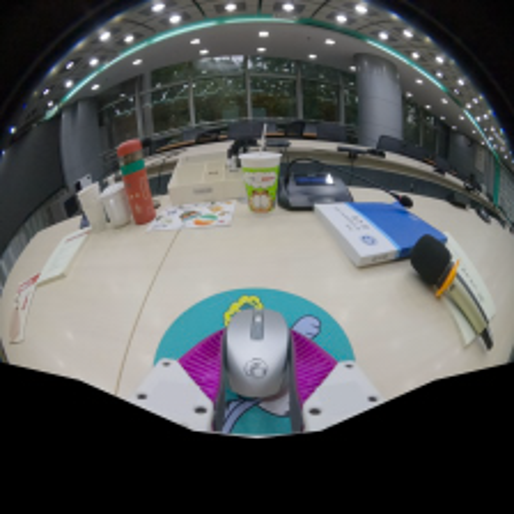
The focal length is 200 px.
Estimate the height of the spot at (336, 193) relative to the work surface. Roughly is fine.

approximately 3 centimeters

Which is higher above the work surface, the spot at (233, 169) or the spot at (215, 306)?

the spot at (233, 169)

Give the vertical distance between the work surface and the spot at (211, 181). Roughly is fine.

approximately 5 centimeters

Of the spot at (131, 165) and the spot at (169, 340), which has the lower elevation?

the spot at (169, 340)

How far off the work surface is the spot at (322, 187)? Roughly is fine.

approximately 4 centimeters

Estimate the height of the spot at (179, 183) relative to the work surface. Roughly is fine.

approximately 5 centimeters

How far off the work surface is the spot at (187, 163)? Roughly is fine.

approximately 10 centimeters

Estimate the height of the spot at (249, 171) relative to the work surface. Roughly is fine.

approximately 10 centimeters

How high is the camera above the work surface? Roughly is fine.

approximately 21 centimeters

